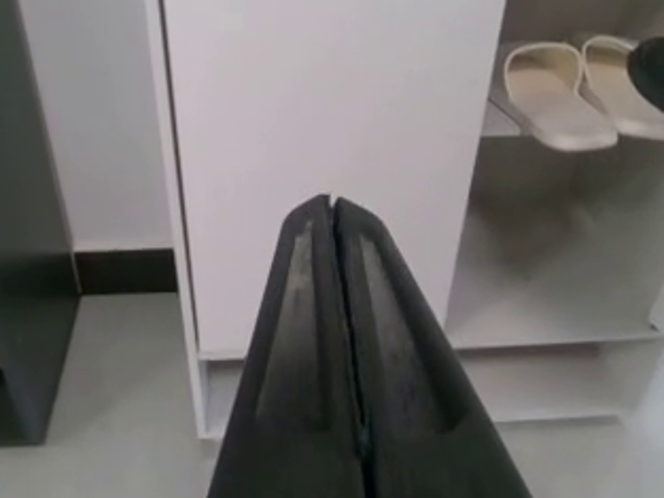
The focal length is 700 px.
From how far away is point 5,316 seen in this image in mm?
652

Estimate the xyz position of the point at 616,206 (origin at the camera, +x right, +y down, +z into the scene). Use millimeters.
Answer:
(312, -47, 809)

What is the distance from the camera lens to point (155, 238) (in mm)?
908

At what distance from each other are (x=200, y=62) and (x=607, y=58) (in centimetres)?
40.3

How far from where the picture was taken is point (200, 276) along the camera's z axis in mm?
622

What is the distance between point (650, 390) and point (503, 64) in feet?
1.330

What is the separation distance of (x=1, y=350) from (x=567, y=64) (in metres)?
0.601

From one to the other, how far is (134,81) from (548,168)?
513 millimetres

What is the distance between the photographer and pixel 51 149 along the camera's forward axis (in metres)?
0.815

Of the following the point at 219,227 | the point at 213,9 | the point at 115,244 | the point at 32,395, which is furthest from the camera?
the point at 115,244

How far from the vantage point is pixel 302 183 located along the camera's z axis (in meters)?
0.576

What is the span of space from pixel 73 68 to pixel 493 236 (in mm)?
516

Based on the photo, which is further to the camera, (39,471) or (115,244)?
(115,244)

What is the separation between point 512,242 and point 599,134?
0.244 meters

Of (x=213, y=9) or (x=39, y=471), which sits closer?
(x=213, y=9)

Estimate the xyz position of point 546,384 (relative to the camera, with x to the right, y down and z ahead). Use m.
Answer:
(0.239, 0.153, 0.816)

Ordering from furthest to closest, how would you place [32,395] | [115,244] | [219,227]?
[115,244], [32,395], [219,227]

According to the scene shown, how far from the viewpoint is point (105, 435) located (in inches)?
30.27

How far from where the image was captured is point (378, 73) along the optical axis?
52.8cm

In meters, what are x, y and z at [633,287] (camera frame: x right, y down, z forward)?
(0.317, 0.041, 0.775)

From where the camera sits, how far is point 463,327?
74.1cm

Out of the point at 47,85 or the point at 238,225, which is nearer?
the point at 238,225

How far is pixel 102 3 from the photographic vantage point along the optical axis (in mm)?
727
